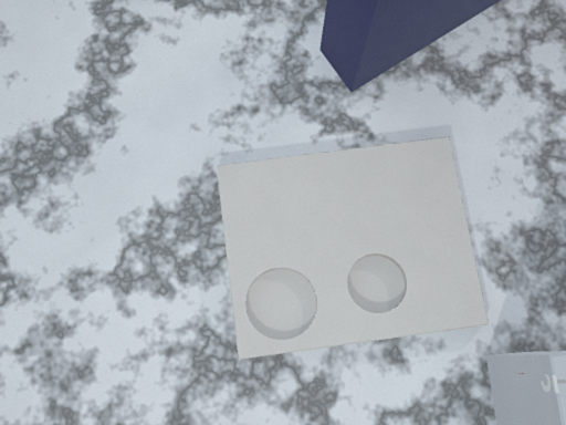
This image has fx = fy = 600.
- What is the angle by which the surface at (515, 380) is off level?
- 90°
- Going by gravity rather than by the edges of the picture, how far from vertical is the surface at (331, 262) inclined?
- 90°
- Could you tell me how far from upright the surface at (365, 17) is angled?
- 0°
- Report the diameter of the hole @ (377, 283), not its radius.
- 28 millimeters
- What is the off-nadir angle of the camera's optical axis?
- 13°
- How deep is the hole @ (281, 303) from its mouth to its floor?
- 4 millimeters
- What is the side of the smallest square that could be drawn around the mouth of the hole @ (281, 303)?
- 33 millimeters
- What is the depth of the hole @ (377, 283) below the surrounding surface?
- 5 millimeters
